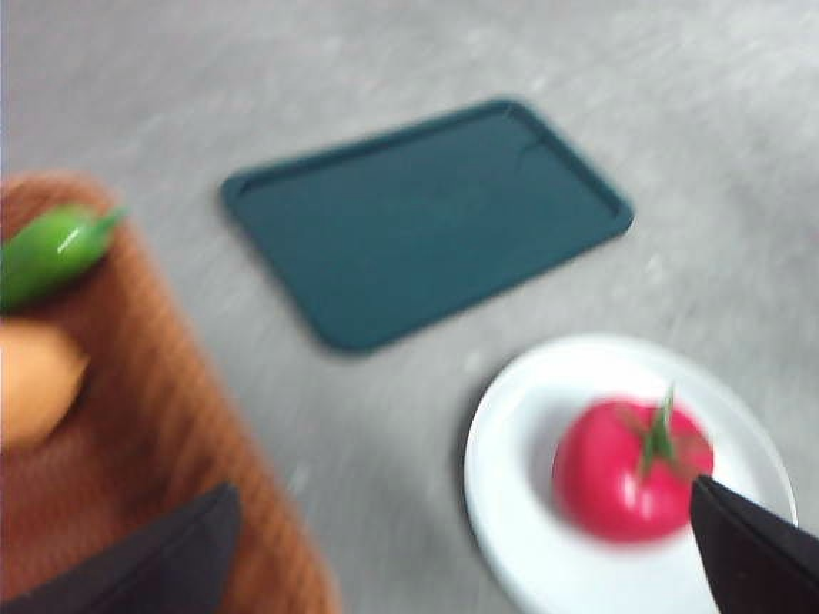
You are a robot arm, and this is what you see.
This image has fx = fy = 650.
Question: From the wrist cam's point of view, where is the white plate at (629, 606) relative to the gripper's aim, horizontally and vertically?
(A) 81mm to the right / 170mm down (B) 81mm to the right / 170mm up (C) 81mm to the left / 170mm up (D) 81mm to the left / 170mm down
Answer: (A)

Question: How far apart are the fingertips and the tomato?
(A) 286mm (B) 201mm
Answer: (B)

Question: Right or left: which way to slide the gripper toward the wicker basket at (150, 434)?
(A) right (B) left
Answer: (B)

Question: Estimate how far the green pepper sits to the left or right of the gripper tips.
(A) 187mm to the left (B) 187mm to the right
Answer: (A)

